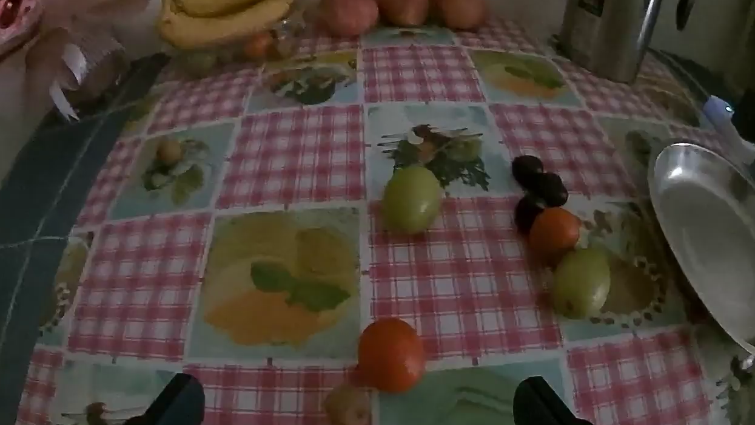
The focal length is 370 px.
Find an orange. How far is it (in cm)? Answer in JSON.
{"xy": [553, 235], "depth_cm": 21.8}
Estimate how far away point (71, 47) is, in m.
0.307
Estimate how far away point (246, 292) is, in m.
0.247
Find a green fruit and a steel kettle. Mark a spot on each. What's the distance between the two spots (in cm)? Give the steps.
Green fruit: pixel (411, 194), depth ≈ 23.5 cm
Steel kettle: pixel (610, 33), depth ≈ 31.5 cm
Offset across the image ≈ 37.4 cm
Depth offset = 31.5 - 23.5 = 8.0 cm
Straight-line distance = √(offset across the image² + depth offset²) = √(37.4² + 8.0²) = 38.2 cm
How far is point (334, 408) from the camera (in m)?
0.184
